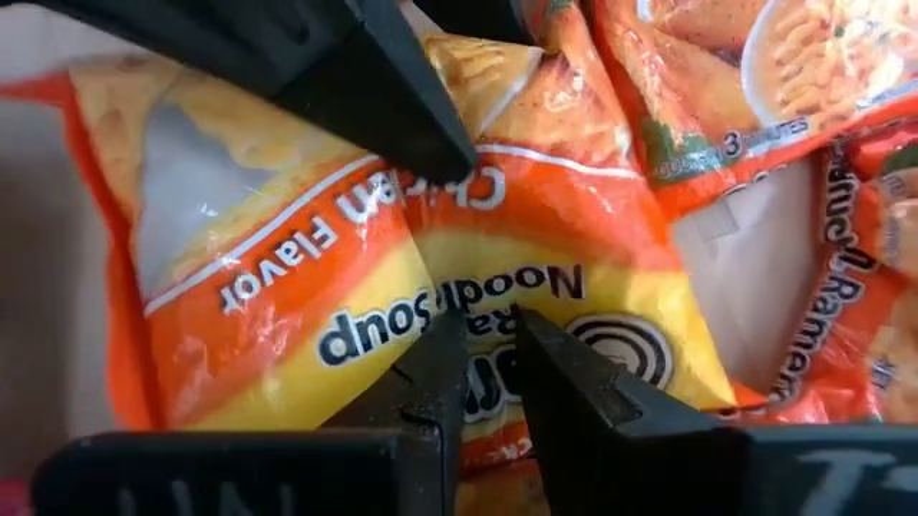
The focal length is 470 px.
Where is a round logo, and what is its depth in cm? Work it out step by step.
Pixel: (623, 336)
Endpoints: (588, 316), (673, 367)
Span in the image = sqrt((673 - 588)^2 + (367 - 316)^2) = 99 px
Real span: about 2.1 cm
Depth = focal length * real span / span in the image = 470 * 2.1 / 99 = 10.0 cm
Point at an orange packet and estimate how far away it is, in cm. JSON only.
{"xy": [722, 65], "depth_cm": 12.2}
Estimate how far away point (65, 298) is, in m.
0.115
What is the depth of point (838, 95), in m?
0.120
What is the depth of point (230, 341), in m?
0.092
